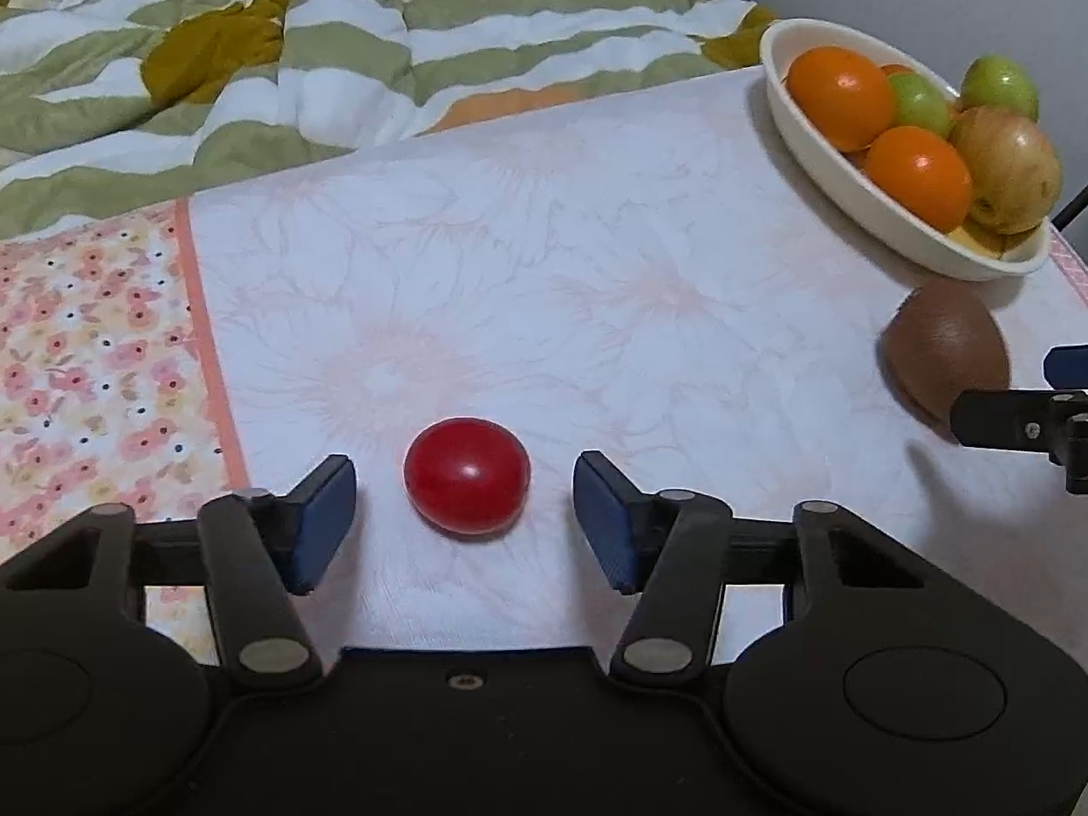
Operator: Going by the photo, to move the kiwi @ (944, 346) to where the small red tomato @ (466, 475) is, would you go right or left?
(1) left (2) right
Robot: 1
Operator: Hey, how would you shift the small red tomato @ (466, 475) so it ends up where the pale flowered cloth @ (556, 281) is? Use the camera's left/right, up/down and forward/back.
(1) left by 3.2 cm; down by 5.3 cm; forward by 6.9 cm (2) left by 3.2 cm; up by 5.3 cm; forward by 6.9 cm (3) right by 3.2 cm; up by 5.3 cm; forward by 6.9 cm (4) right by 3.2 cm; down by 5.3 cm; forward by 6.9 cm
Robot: 3
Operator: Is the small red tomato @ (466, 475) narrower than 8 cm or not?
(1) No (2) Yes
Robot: 2
